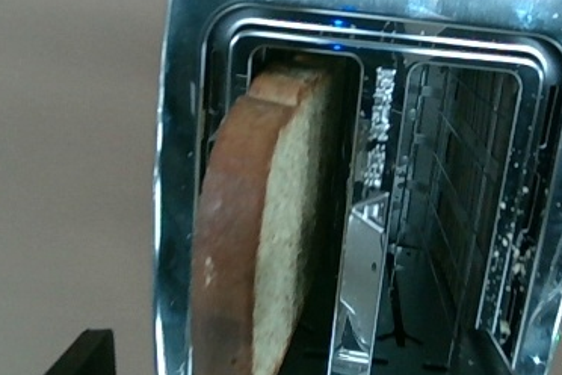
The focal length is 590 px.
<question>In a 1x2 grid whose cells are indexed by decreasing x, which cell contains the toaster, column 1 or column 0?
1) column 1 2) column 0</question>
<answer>2) column 0</answer>
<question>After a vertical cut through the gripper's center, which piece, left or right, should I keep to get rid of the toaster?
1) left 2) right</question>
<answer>1) left</answer>
